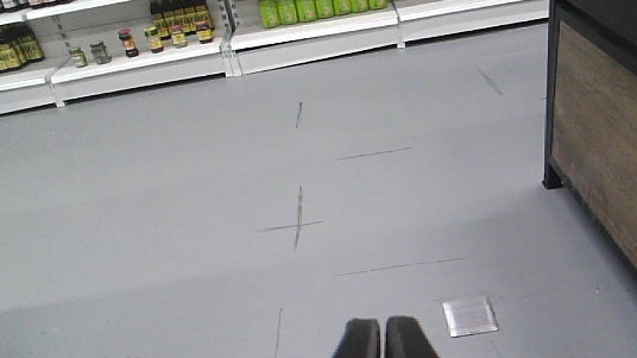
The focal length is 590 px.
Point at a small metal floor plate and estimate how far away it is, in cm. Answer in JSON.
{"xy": [468, 315], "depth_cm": 143.1}
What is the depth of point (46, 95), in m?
3.172
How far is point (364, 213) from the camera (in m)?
1.880
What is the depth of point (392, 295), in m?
1.532
